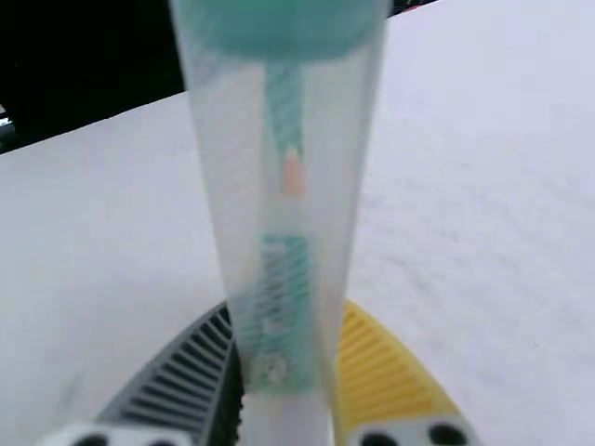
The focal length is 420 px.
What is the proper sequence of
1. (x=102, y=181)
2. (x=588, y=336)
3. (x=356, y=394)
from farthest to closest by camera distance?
1. (x=102, y=181)
2. (x=588, y=336)
3. (x=356, y=394)

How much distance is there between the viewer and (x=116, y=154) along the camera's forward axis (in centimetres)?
42.3

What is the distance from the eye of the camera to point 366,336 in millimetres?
126

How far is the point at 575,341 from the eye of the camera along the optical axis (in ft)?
0.792

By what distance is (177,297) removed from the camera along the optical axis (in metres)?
0.292

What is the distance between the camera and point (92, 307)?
29.4 cm

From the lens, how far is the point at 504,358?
239mm

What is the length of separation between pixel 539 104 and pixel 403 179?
0.579ft

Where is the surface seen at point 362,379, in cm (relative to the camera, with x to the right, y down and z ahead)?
(1.7, 4.1, 10.9)

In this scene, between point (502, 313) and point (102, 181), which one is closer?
point (502, 313)

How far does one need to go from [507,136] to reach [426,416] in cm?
35.4

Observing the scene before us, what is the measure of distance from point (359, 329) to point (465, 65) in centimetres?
44.2

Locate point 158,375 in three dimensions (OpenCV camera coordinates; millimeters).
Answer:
(-34, 38, 104)

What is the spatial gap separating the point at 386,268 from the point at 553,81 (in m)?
0.310

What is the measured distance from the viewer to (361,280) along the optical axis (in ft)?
0.936

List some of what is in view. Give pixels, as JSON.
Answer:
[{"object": "pouch", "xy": [218, 186]}]

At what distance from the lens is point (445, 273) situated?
0.928 feet
